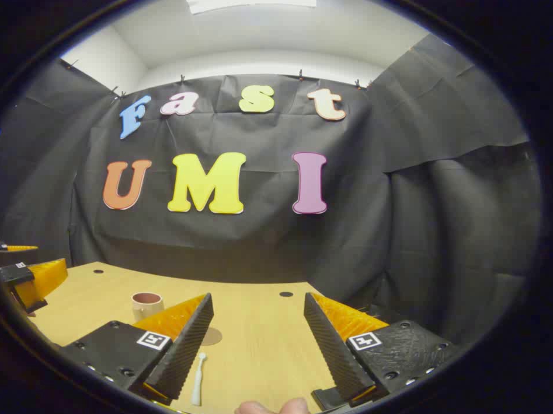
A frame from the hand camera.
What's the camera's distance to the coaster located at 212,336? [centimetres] 32.3 centimetres
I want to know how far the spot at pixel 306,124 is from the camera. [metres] 0.872 metres
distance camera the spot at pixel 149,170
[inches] 30.4 inches
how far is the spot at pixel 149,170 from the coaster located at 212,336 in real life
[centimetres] 87.4 centimetres
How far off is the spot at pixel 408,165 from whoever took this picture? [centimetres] 70.3 centimetres
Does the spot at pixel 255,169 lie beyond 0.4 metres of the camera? yes
